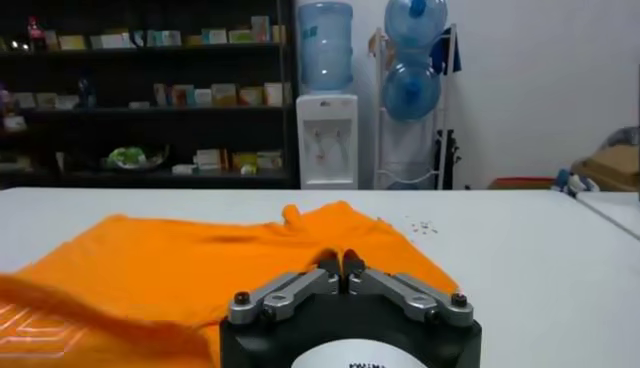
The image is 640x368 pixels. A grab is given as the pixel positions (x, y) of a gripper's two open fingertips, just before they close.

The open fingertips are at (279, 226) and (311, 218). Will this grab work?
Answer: Yes

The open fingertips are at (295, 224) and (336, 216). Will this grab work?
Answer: No

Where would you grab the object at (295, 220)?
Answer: [[278, 222], [306, 215]]

